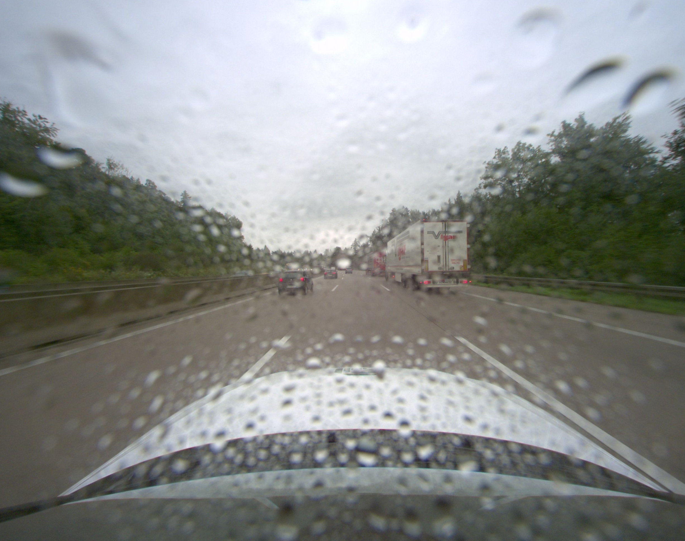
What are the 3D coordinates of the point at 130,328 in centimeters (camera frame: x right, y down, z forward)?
(-569, 154, 757)

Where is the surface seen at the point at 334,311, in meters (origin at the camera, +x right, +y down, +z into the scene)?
(-0.27, 1.40, 9.52)

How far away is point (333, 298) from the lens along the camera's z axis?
44.3 ft

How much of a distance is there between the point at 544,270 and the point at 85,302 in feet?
73.3

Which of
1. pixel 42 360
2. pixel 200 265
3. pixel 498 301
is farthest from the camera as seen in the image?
pixel 200 265

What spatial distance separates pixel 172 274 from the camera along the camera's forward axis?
44.4m

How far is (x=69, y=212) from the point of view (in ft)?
182

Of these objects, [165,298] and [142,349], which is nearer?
[142,349]

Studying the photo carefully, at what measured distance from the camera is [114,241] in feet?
181

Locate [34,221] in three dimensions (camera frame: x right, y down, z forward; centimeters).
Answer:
(-4421, -698, 4061)

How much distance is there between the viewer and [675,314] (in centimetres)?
730

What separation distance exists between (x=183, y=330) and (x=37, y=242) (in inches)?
2036

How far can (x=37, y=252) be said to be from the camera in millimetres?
40399

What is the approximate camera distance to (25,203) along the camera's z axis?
3972 centimetres

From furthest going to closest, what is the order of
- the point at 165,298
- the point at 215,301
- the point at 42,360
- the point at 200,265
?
the point at 200,265, the point at 215,301, the point at 165,298, the point at 42,360

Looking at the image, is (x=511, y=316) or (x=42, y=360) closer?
(x=42, y=360)

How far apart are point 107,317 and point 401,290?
11121 mm

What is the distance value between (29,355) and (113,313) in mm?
2510

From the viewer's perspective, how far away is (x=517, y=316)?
7645 millimetres

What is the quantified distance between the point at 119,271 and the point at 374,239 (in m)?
35.9

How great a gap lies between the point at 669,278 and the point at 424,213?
10076 mm

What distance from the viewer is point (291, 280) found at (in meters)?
14.0

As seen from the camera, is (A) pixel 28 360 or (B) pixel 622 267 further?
(B) pixel 622 267
